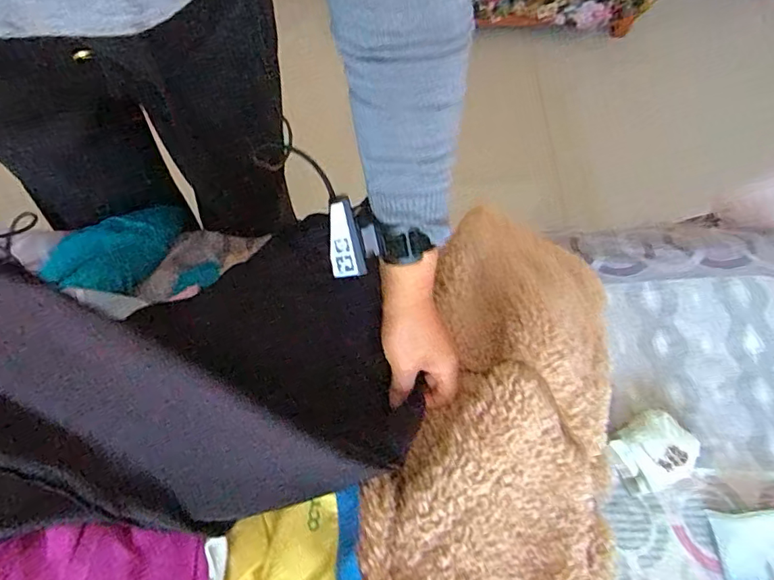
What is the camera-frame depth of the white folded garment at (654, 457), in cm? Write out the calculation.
Opposite edges: (627, 488), (692, 434)
True size across the line of sight ~ 9.4 cm
Apparent size = sqrt((692 - 627)**2 + (488 - 434)**2) = 85 px
Focal length ~ 510 px
Distance from the camera = focal length * true size / apparent size = 510 * 9.4 / 85 = 56.4 cm
